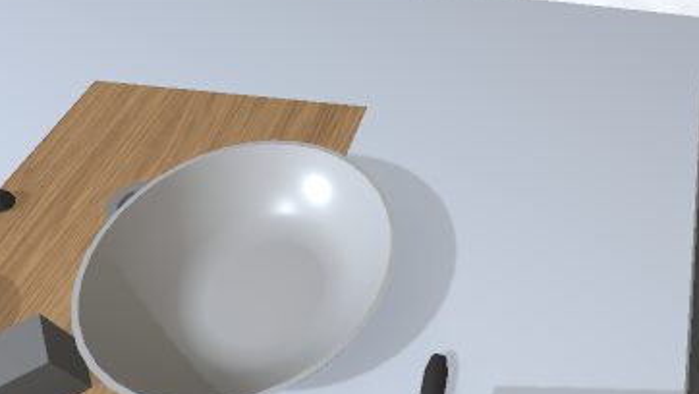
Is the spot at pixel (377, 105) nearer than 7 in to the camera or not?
Nope
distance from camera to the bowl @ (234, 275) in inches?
11.6 in
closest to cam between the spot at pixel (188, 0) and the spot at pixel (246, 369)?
The spot at pixel (246, 369)
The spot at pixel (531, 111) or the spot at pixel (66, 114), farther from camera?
The spot at pixel (66, 114)
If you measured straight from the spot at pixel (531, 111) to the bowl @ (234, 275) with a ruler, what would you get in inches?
8.2 in
